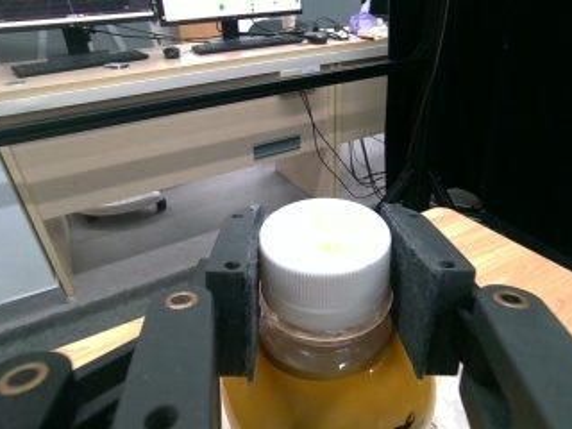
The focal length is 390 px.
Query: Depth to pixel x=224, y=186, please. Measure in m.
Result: About 2.127 m
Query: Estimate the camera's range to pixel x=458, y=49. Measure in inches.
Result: About 54.3 in
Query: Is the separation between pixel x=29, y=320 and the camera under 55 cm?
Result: No
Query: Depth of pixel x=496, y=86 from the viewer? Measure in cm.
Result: About 141.0 cm
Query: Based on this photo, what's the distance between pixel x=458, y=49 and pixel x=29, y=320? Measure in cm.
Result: About 178.5 cm
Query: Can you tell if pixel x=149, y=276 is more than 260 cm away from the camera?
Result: No
